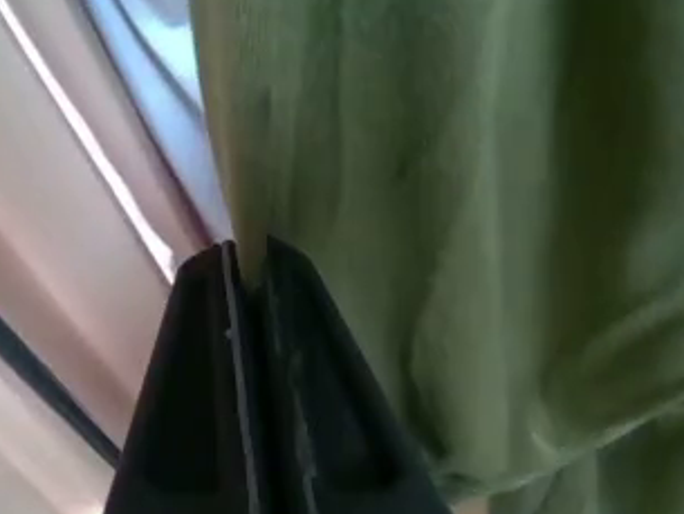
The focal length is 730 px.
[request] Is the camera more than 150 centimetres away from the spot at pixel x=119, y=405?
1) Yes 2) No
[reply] 2
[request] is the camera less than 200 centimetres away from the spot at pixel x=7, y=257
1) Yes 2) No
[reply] 1
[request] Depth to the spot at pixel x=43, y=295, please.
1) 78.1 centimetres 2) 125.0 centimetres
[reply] 1
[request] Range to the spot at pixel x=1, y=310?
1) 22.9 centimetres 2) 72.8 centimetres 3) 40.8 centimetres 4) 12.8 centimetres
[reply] 2
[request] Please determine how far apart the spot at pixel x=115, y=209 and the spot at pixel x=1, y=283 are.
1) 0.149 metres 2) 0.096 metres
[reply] 1
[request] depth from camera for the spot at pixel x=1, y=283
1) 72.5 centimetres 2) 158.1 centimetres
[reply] 1
